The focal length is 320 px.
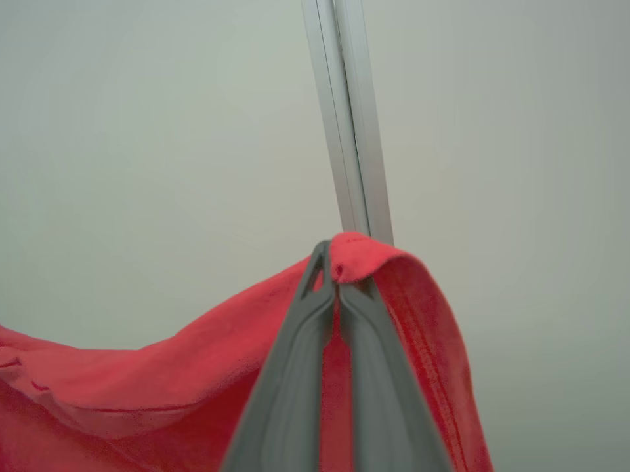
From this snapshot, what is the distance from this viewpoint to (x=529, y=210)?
35.4 cm

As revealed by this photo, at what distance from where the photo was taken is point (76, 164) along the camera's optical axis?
569mm

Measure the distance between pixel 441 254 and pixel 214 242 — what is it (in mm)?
344

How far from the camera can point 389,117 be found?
37.7 centimetres

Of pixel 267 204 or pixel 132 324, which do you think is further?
pixel 132 324

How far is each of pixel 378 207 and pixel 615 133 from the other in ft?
0.88

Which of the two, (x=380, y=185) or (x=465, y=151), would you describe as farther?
(x=380, y=185)

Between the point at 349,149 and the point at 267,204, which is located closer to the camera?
the point at 349,149

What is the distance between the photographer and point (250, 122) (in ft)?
1.45

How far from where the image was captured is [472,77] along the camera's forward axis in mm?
334

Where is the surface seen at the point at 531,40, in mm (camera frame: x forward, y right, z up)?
(305, 223, 203)

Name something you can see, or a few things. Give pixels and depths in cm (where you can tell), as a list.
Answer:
- garment (119, 386)
- upright metal strip (350, 131): 40.3 cm
- plain pale wall (545, 197): 34.4 cm

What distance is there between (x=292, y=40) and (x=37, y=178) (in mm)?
546

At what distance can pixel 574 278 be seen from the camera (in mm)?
359

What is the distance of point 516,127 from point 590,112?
73mm

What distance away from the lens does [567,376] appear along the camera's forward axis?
15.62 inches

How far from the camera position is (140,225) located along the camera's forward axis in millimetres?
562

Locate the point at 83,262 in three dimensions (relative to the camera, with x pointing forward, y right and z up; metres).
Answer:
(0.638, -0.443, -0.051)
